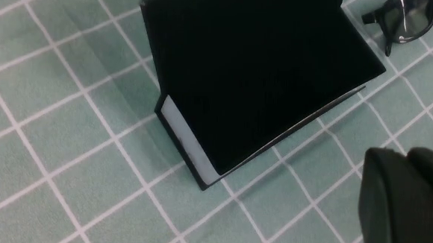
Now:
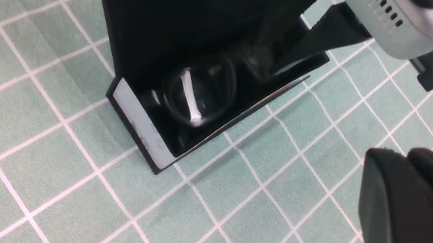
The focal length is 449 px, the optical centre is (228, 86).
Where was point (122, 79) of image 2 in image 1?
[168, 96]
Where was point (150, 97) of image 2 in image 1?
[194, 114]
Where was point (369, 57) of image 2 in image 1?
[432, 64]
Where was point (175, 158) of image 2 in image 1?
[221, 175]
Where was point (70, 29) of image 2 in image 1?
[121, 47]
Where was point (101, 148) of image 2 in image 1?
[149, 164]
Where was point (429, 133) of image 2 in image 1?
out of view
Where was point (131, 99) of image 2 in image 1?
[177, 116]
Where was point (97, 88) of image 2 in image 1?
[146, 104]
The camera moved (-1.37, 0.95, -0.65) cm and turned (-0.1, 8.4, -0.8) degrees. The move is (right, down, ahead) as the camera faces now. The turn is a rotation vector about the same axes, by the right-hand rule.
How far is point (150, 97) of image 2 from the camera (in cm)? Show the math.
Same point in image 1: (194, 114)
Lens distortion: small
Corrected for the turn = (194, 114) rotated by (0.1, -8.4, 0.8) degrees = (126, 113)
Disparity in x = 126 - 150 = -24 px
Pixels from centre = 126 - 228 = -102 px
Depth = (focal length * move right - pixels from centre * move ahead) / disparity = (449 * (-1.37) - (-102) * (-0.65)) / (-24) = (-615.13 - 66.3) / (-24) = -681.43 / (-24) = 28.4 cm
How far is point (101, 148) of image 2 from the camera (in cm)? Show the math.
Same point in image 1: (149, 164)
Lens distortion: small
Corrected for the turn = (149, 164) rotated by (0.1, -8.4, 0.8) degrees = (78, 165)
Disparity in x = 78 - 101 = -23 px
Pixels from centre = 78 - 228 = -150 px
Depth = (focal length * move right - pixels from centre * move ahead) / disparity = (449 * (-1.37) - (-150) * (-0.65)) / (-23) = (-615.13 - 97.5) / (-23) = -712.63 / (-23) = 31.0 cm
